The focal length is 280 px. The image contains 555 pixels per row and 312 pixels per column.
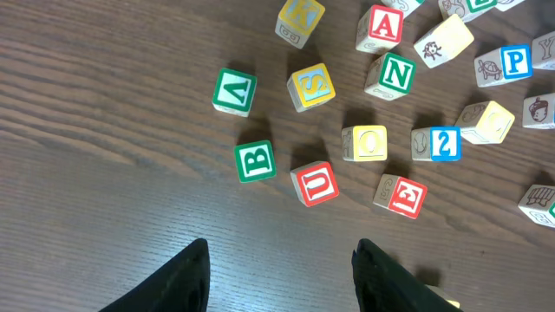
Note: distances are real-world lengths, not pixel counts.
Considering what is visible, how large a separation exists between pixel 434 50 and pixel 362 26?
0.070 metres

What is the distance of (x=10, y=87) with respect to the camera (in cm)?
23.1

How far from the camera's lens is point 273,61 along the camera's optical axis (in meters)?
0.257

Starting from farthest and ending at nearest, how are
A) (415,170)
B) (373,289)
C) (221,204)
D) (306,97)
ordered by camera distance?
(415,170) > (221,204) > (306,97) > (373,289)

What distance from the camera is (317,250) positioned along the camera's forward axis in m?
0.263

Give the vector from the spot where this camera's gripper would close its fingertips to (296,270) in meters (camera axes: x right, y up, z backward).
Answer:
(0.016, -0.073, -0.166)

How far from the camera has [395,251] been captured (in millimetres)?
273

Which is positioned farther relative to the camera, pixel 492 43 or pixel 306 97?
pixel 492 43

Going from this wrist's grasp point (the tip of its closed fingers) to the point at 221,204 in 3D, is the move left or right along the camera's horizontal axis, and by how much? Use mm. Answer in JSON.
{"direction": "left", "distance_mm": 51}

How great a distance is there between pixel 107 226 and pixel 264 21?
22.8cm

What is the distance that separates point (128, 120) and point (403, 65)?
242 millimetres

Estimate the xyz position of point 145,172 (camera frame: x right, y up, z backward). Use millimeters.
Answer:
(-117, -14, -244)

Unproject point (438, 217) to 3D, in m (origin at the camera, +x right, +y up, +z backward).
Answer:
(0.158, -0.060, -0.278)

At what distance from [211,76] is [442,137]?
0.211 meters

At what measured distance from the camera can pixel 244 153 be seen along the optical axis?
22.5 cm

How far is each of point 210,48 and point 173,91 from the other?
0.050 meters

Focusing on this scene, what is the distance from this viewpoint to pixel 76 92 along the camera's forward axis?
237mm

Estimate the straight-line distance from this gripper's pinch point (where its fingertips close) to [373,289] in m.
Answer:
0.035

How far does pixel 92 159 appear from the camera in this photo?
23.9 cm

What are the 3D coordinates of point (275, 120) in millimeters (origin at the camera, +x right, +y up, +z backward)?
(-4, 32, -258)

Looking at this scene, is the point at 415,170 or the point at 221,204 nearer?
the point at 221,204

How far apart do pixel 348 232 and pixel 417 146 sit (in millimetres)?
104

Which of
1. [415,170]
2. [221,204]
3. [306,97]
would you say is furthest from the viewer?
[415,170]

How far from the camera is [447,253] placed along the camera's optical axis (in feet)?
0.917

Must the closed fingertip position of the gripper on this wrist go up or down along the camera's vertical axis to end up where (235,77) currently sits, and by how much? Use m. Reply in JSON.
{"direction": "up", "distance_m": 0.096}

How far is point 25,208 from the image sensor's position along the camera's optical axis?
9.16 inches

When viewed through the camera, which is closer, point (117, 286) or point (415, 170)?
point (117, 286)
